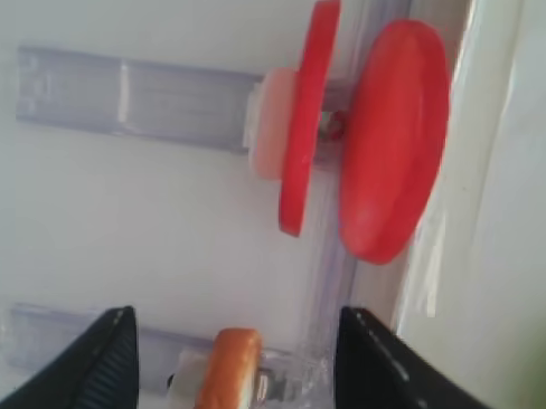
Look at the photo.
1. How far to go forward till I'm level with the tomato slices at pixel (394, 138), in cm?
That'd be 5.4cm.
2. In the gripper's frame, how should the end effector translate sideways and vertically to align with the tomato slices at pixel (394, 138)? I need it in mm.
Shift 47mm to the right and 29mm up.
